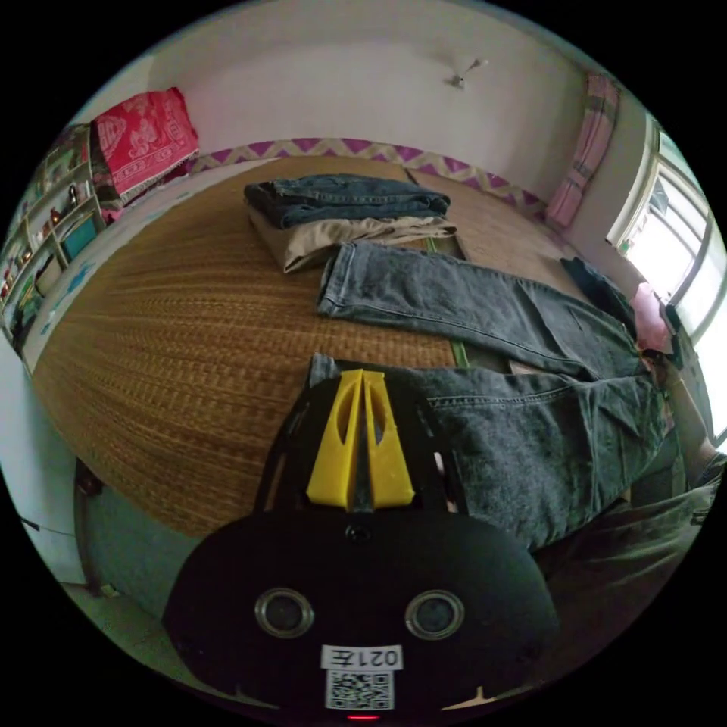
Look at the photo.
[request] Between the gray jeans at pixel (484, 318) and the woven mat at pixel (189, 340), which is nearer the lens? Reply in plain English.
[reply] The nearer one is the woven mat.
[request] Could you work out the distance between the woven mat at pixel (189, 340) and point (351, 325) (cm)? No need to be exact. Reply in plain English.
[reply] It's about 21 centimeters.
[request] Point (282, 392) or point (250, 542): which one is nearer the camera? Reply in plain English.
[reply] Point (250, 542) is nearer the lens.
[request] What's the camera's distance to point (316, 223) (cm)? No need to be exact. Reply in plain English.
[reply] Estimated at 29 centimeters.
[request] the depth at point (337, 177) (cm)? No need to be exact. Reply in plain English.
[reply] Its depth is about 42 centimeters.
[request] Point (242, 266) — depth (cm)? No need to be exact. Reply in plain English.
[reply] It's about 30 centimeters away.
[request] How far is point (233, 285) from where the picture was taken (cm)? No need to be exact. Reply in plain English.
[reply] Roughly 28 centimeters.
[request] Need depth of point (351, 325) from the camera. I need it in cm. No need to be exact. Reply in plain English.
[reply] Maybe 26 centimeters.
